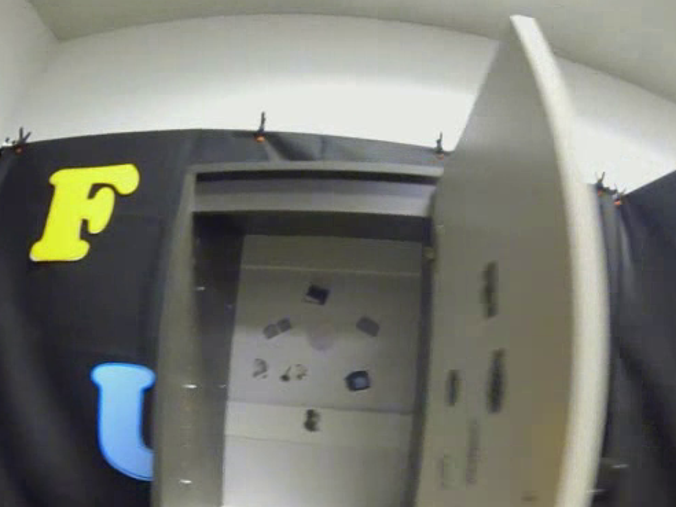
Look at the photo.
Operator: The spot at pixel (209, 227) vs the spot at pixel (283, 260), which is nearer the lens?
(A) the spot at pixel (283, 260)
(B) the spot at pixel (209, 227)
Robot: (B)
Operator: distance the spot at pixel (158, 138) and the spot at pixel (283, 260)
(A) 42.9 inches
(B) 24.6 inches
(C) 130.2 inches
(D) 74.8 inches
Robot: (B)
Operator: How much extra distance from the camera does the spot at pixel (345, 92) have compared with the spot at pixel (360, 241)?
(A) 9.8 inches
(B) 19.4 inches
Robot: (B)
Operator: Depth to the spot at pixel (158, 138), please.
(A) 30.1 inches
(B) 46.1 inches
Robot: (B)
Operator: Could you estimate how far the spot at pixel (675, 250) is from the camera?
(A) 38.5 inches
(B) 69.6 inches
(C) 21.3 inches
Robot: (A)
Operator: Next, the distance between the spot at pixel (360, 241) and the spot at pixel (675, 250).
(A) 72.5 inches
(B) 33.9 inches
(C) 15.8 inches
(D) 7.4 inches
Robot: (B)
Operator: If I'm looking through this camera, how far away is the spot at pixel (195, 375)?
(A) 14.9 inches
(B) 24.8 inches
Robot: (B)
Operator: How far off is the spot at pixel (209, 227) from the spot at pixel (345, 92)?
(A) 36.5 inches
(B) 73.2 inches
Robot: (A)
